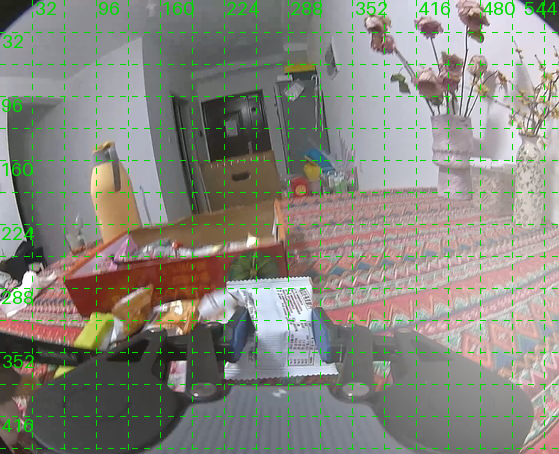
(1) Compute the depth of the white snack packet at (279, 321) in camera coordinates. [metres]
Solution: 0.14 metres
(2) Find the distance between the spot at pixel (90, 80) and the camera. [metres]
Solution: 2.09 metres
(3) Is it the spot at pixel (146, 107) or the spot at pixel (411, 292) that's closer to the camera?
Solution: the spot at pixel (411, 292)
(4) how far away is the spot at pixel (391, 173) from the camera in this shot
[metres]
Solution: 1.36 metres
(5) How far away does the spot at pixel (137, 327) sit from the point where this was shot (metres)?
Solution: 0.26 metres
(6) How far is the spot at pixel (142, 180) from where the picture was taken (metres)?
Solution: 2.68 metres
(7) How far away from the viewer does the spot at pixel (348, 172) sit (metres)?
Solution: 2.13 metres
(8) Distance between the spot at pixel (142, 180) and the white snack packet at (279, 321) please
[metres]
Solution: 3.14 metres
